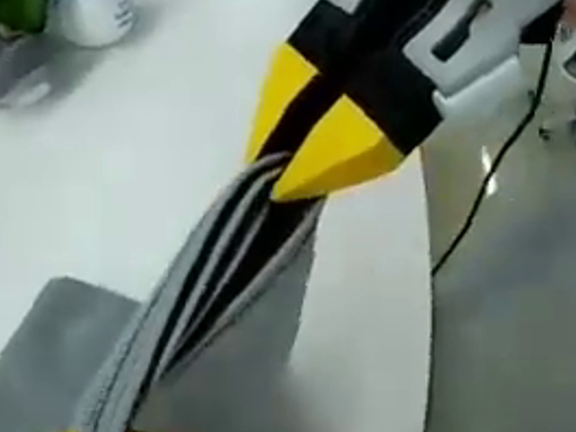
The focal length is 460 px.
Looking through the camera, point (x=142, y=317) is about 12.4cm away.
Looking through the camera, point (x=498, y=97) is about 12.7cm away.
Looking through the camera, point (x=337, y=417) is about 29.6cm away.
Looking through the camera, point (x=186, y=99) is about 51.4cm away.
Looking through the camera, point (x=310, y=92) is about 16.0cm away.
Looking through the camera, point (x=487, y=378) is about 28.6cm away.
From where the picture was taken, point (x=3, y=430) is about 24.3cm away.
